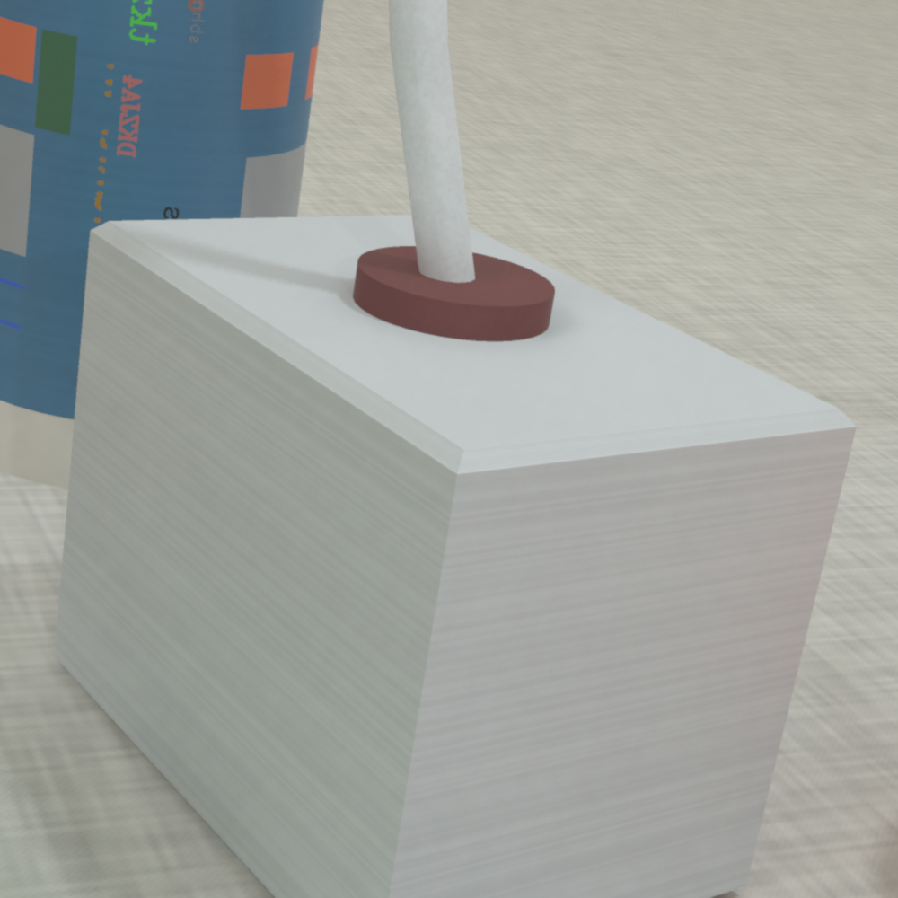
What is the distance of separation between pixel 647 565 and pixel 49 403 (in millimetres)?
173

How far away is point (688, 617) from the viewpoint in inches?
9.63

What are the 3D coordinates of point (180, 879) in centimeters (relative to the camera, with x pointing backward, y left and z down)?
(-25.9, 3.7, 5.9)

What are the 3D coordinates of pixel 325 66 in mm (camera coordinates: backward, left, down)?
(-885, 58, -180)

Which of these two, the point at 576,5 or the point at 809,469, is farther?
the point at 576,5

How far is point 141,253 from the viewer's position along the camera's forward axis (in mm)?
273

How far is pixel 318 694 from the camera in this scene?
0.241 m

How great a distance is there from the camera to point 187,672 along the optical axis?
10.65 inches

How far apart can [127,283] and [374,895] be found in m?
0.097

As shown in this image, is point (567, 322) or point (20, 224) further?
point (20, 224)

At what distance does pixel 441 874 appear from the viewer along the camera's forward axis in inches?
9.28

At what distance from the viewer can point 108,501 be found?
0.287 metres

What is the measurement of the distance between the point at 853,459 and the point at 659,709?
234 mm

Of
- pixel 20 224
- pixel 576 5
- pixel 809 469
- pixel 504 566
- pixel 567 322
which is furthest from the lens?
pixel 576 5

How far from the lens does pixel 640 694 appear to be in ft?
0.804

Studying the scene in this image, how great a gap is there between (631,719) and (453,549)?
45mm

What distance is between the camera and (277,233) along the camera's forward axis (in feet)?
0.954

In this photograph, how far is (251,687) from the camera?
25.5 centimetres

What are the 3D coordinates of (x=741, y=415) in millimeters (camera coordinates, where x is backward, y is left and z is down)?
(-241, -37, -4)

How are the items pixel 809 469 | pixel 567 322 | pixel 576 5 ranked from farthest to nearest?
pixel 576 5 > pixel 567 322 > pixel 809 469

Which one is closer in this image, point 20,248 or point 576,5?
point 20,248

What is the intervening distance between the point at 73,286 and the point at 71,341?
0.037 ft

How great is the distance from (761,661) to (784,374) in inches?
11.00
